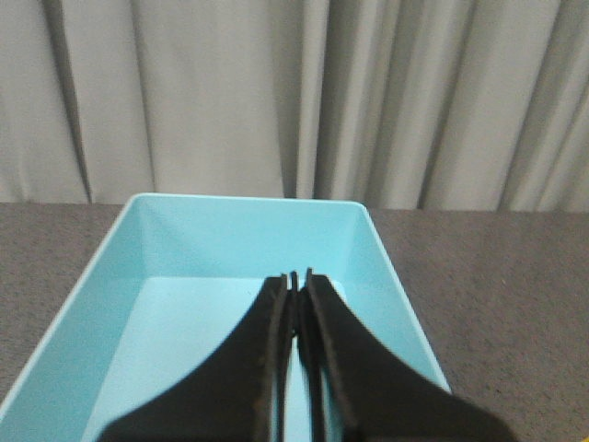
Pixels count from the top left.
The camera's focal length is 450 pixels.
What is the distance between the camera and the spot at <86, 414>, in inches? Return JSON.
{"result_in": 13.0}
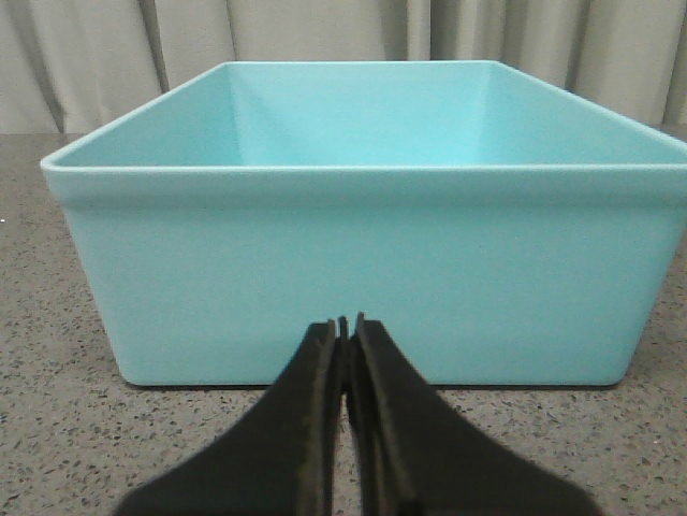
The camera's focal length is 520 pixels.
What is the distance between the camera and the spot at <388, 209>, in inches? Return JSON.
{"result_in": 7.3}
